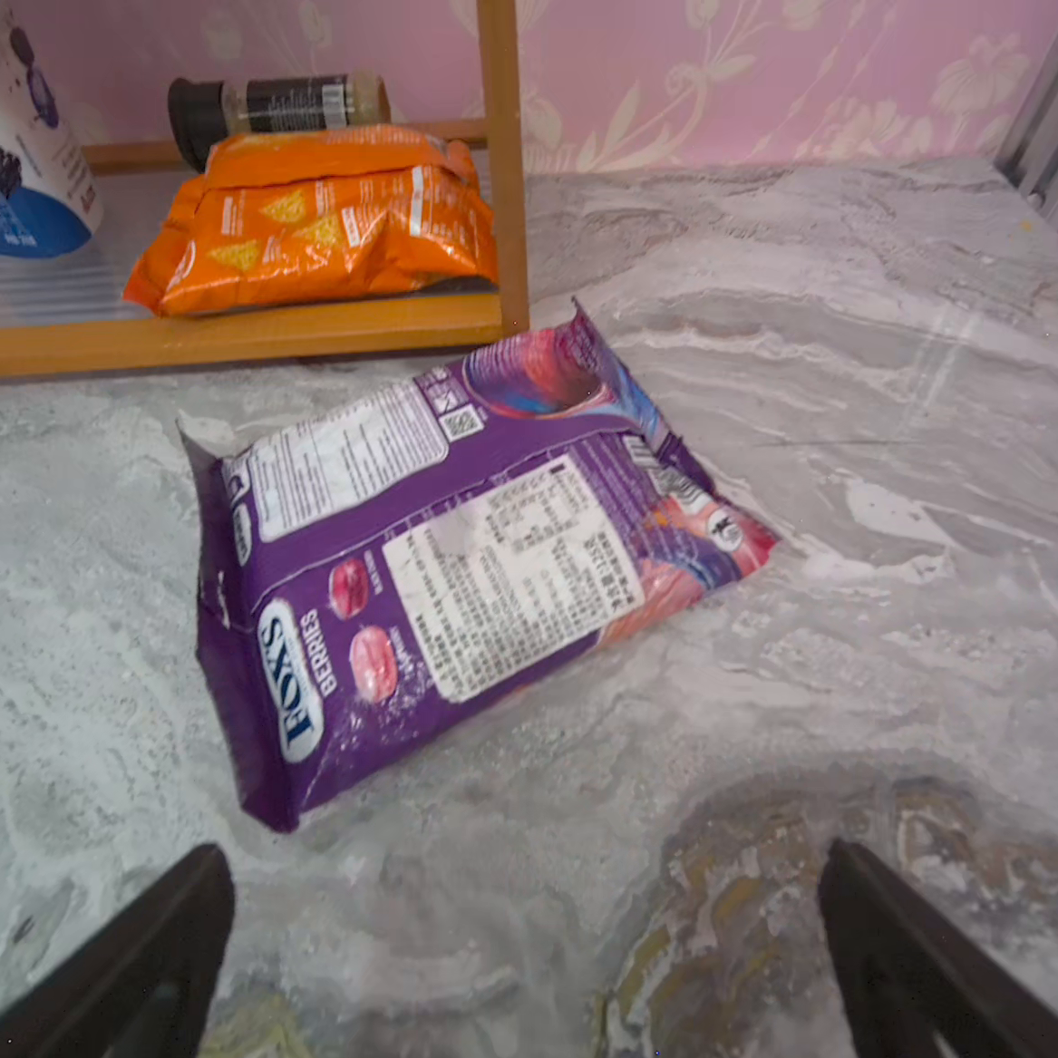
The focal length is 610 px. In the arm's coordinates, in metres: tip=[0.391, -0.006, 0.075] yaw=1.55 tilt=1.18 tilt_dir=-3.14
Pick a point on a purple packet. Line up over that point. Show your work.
Purple packet: at (461, 530)
Where the gripper would land: (535, 953)
Offset right in the picture: about -0.019 m
Offset up in the picture: about 0.087 m
Picture right, in the arm's axes = (cos(yaw), sin(yaw)) = (cos(1.55), sin(1.55)) = (0.021, 1.000)
Picture up, in the arm's axes = (-sin(yaw), cos(yaw)) = (-1.000, 0.021)
Move = offset right * picture right + offset up * picture up = -0.019 * (0.021, 1.000) + 0.087 * (-1.000, 0.021) = (-0.087, -0.017) m
Target = tip + move = (0.391, -0.006) + (-0.087, -0.017) = (0.304, -0.023) m
Length of the move = sqrt((-0.087)^2 + (-0.017)^2) = 0.089 m
Lined up to begin with (within 0.02 m)? 0.089 >= 0.02, so no
